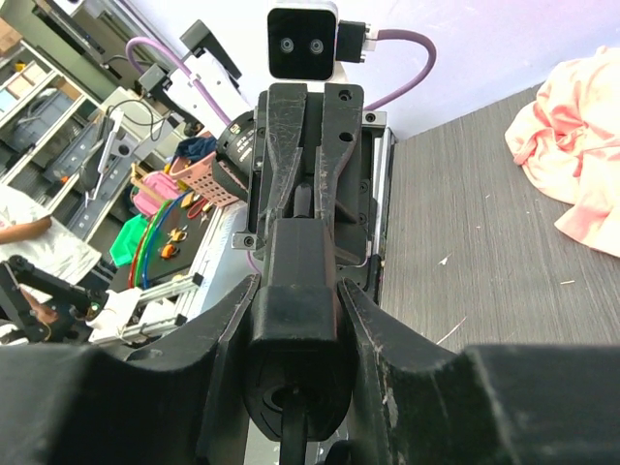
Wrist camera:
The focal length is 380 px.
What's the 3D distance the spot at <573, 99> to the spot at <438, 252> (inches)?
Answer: 10.4 inches.
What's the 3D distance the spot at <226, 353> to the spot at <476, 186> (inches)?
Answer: 23.5 inches.
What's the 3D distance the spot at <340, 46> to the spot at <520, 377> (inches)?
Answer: 9.4 inches.
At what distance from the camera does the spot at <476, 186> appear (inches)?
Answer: 23.5 inches.
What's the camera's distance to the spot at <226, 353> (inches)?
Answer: 3.3 inches.
